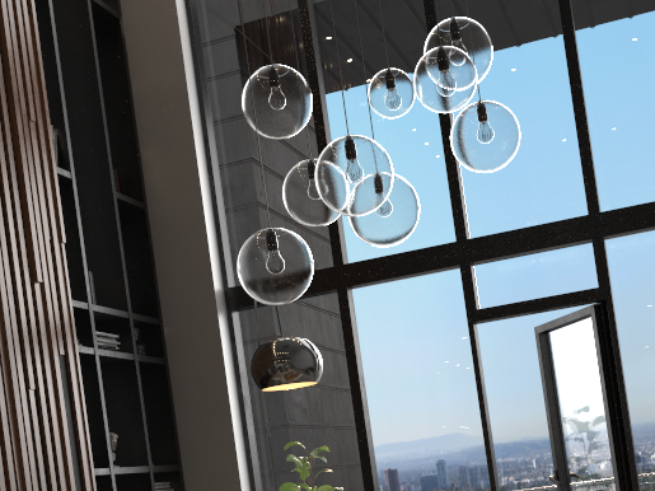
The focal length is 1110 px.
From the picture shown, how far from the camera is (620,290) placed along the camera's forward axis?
23.5 feet

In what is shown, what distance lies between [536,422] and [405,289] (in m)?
17.7

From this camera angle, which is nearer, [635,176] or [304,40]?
[635,176]

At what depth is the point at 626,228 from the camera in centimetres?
711

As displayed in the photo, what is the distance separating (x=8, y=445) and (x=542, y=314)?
66.5 ft

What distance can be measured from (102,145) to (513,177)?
8.91 feet

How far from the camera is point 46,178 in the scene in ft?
21.2

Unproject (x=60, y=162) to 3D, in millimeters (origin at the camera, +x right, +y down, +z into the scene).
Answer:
(-1652, -497, 7134)

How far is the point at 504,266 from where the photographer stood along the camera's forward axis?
24.3 ft

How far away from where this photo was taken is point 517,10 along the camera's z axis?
25.2ft

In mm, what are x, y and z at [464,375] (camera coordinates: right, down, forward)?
(914, 858, 7374)

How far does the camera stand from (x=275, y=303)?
136 inches

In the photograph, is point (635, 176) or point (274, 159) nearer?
point (635, 176)

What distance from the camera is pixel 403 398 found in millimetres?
7482

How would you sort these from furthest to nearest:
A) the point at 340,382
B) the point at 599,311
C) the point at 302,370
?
the point at 340,382, the point at 599,311, the point at 302,370

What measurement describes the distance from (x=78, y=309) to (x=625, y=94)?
369 cm

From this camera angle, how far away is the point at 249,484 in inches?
300

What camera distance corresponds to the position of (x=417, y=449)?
24.2ft

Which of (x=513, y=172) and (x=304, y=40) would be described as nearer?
(x=513, y=172)

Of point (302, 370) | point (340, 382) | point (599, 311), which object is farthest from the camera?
point (340, 382)

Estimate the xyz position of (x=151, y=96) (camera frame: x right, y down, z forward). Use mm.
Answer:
(-1225, -1015, 8143)

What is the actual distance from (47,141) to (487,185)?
2822mm

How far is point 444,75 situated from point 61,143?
4301 millimetres
